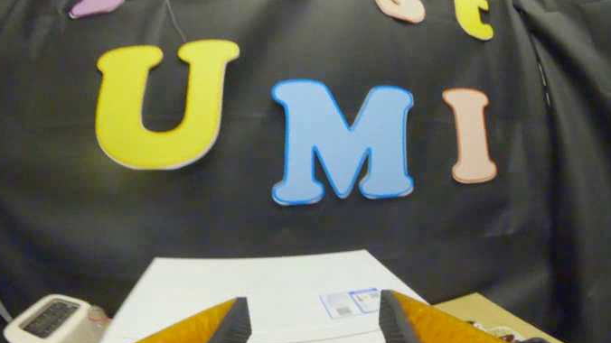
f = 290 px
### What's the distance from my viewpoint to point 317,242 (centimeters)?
~64.3 centimeters

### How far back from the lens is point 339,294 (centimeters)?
~37.1 centimeters

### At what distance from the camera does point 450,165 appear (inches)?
~28.3 inches

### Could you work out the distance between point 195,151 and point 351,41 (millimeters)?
~490 millimeters

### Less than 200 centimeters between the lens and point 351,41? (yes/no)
yes

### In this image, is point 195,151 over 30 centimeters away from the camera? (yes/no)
yes

